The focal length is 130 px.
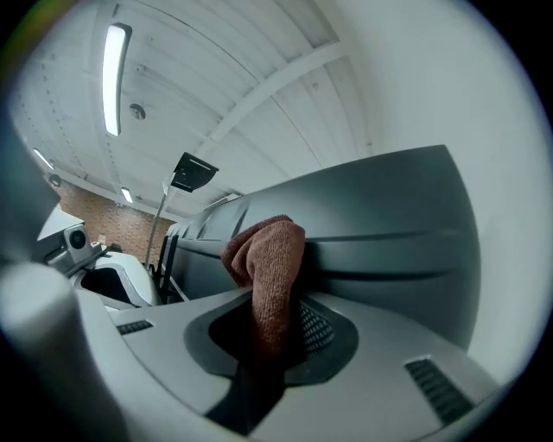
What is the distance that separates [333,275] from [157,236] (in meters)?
5.17

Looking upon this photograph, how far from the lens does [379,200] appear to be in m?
0.09

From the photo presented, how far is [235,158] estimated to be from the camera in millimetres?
1627

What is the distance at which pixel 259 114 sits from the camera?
1.06 metres

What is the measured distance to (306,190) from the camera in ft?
0.51

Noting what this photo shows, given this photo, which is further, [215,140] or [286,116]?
[215,140]

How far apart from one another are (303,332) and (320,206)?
4.39 inches

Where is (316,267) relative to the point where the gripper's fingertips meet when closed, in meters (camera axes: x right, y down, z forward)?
(0.044, -0.010, 0.006)

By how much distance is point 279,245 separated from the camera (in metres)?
0.09

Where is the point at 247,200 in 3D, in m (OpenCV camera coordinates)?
(-0.049, -0.034, 0.220)

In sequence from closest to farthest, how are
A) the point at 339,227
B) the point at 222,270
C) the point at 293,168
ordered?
the point at 339,227
the point at 222,270
the point at 293,168

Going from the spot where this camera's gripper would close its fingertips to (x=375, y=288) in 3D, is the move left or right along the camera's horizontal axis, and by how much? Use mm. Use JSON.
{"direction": "right", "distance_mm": 73}

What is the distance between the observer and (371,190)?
4.05 inches

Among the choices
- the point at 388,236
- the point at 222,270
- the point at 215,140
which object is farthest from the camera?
the point at 215,140

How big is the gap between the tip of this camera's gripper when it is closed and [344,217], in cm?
8.8

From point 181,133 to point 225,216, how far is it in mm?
1709

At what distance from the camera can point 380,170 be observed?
0.10 m

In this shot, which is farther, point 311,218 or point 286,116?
point 286,116

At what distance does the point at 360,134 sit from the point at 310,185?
5.239ft

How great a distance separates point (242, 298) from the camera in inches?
3.11

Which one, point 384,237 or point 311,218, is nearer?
point 384,237

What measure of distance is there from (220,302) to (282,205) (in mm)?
127

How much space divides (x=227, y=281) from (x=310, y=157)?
175.8 centimetres

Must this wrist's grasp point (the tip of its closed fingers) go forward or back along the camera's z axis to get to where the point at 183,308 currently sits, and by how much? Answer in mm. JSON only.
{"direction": "back", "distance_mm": 50}

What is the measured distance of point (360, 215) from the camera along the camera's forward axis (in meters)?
0.10

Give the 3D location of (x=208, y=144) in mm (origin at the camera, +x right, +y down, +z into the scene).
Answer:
(-830, -939, 1378)

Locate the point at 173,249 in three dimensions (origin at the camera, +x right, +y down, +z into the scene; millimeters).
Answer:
(-266, 75, 283)
